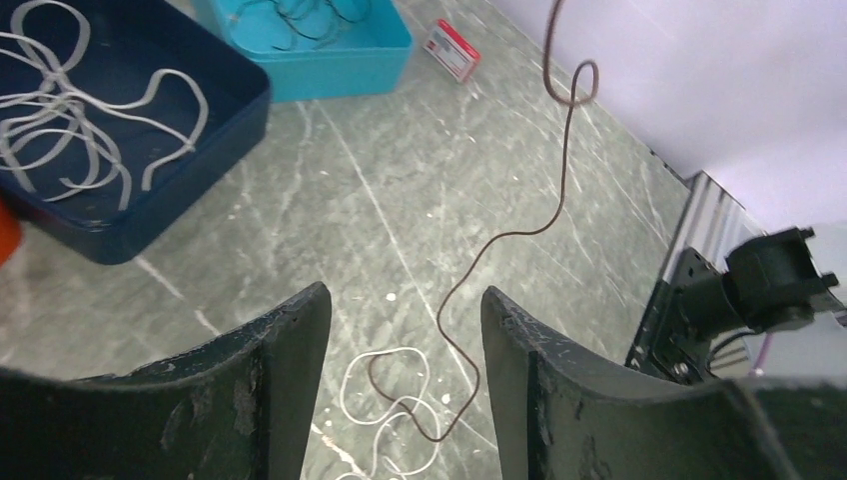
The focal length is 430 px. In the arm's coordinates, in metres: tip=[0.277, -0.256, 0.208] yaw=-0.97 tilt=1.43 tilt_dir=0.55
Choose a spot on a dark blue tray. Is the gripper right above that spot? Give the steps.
Dark blue tray: at (148, 39)
Spot straight below the gripper: (308, 397)
Error right in the image ≈ -0.184 m
Error up in the image ≈ 0.279 m
Image right, in the arm's axes = (cos(yaw), sin(yaw)) = (cos(-0.97), sin(-0.97)) = (0.565, -0.825)
Image up, in the arm's axes = (-sin(yaw), cos(yaw)) = (0.825, 0.565)
Move = error right × image right + error up × image up = -0.184 × (0.565, -0.825) + 0.279 × (0.825, 0.565) = (0.126, 0.309) m
Goal = tip + move = (0.277, -0.256) + (0.126, 0.309) = (0.403, 0.053) m
Length of the move = √(0.126² + 0.309²) = 0.334 m
Lined up (within 0.02 m)? 0.334 ≥ 0.02, so no
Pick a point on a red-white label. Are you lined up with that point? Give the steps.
Red-white label: at (448, 47)
Spot straight below the gripper: (308, 397)
Error right in the image ≈ 0.102 m
Error up in the image ≈ 0.408 m
Image right, in the arm's axes = (cos(yaw), sin(yaw)) = (cos(-0.97), sin(-0.97)) = (0.565, -0.825)
Image up, in the arm's axes = (-sin(yaw), cos(yaw)) = (0.825, 0.565)
Move = error right × image right + error up × image up = 0.102 × (0.565, -0.825) + 0.408 × (0.825, 0.565) = (0.394, 0.146) m
Goal = tip + move = (0.277, -0.256) + (0.394, 0.146) = (0.671, -0.110) m
Length of the move = √(0.394² + 0.146²) = 0.420 m
Lined up (within 0.02 m)? 0.420 ≥ 0.02, so no
